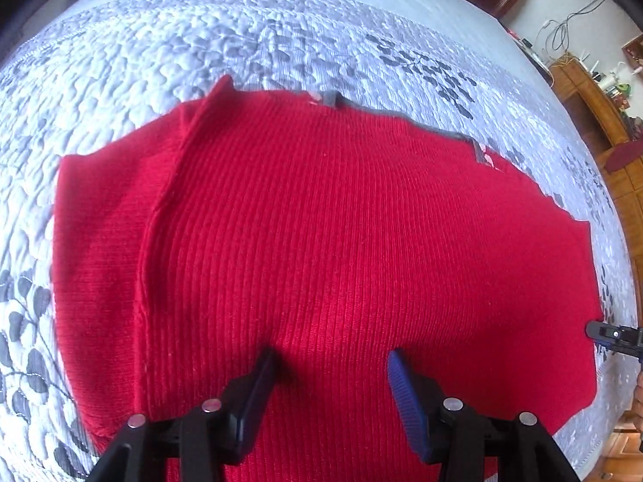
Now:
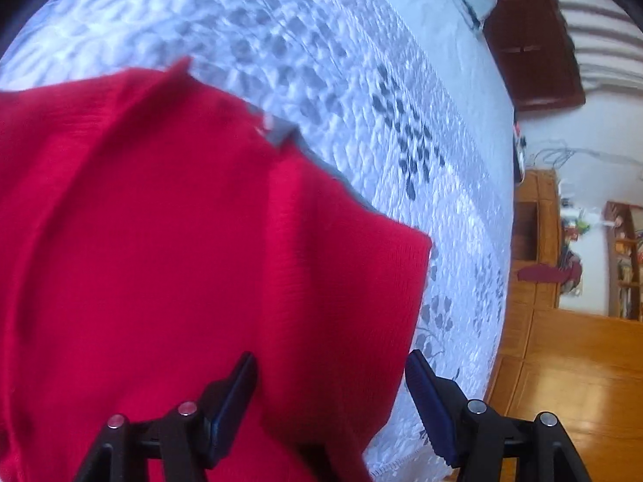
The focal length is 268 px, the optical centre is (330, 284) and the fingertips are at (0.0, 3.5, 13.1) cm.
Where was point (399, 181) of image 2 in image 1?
[450, 107]
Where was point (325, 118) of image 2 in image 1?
[356, 84]
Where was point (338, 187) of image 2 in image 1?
[402, 122]
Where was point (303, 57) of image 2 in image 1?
[305, 54]
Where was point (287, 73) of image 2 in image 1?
[304, 68]
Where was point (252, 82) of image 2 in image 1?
[283, 82]
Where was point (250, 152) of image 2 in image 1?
[312, 117]
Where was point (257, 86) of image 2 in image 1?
[288, 83]
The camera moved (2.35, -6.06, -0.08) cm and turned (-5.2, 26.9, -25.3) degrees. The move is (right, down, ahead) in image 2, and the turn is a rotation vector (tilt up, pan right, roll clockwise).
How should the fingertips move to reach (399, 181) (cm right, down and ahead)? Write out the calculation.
Match in image 1: (450, 107)
Lens distortion: too large to triangulate
Depth by eye: about 28.7 cm
Right of the camera: about 8.0 cm
Down from the camera: about -12.0 cm
From the fingertips = (right, down, depth) - fingertips = (8.0, -12.0, 28.7) - (0.0, 3.5, 13.1) = (8.0, -15.5, 15.6) cm
Between the fingers? no
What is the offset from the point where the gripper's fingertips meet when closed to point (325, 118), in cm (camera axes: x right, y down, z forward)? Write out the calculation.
Match in image 1: (356, 84)
Lens distortion: too large to triangulate
Depth by eye: about 19.9 cm
Right of the camera: about -0.5 cm
Down from the camera: about -14.4 cm
From the fingertips = (right, down, depth) - fingertips = (-0.5, -14.4, 19.9) - (0.0, 3.5, 13.1) = (-0.5, -17.9, 6.8) cm
Between the fingers? no
